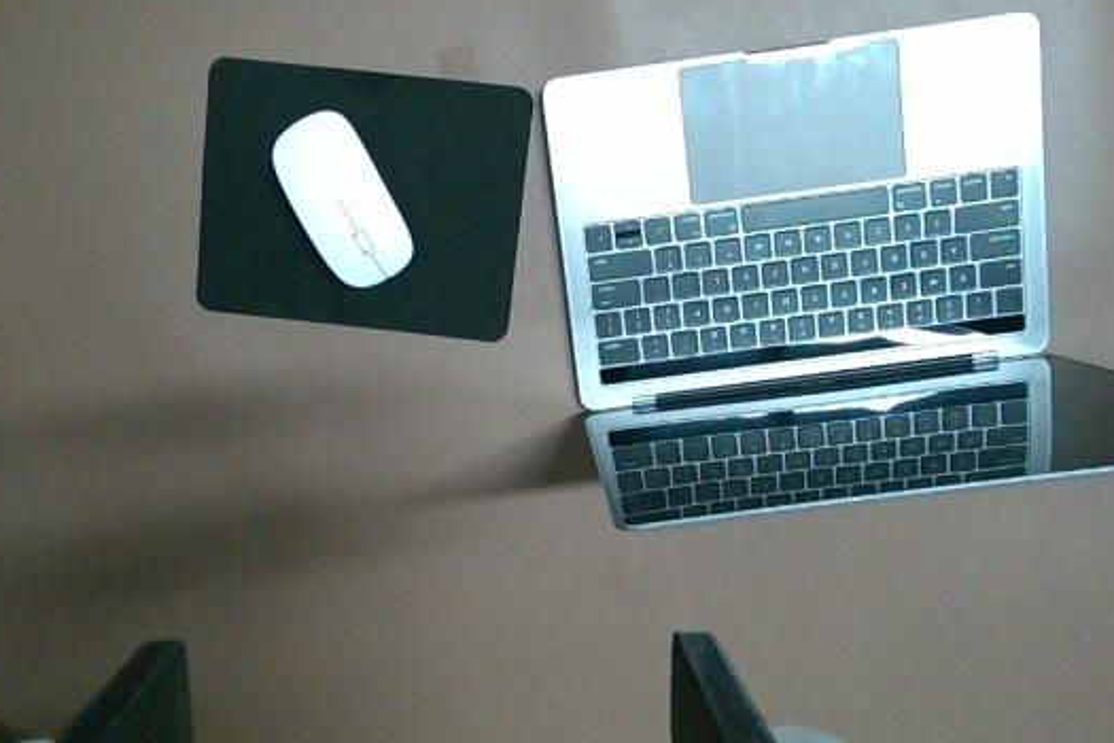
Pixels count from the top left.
Which image direction, left or right, takes a centred tool toward the laptop?
[A] left [B] right
[B] right
If the frame stays fixed, which way must the picture move to put the laptop in the centre, left or right?
[A] right [B] left
[B] left
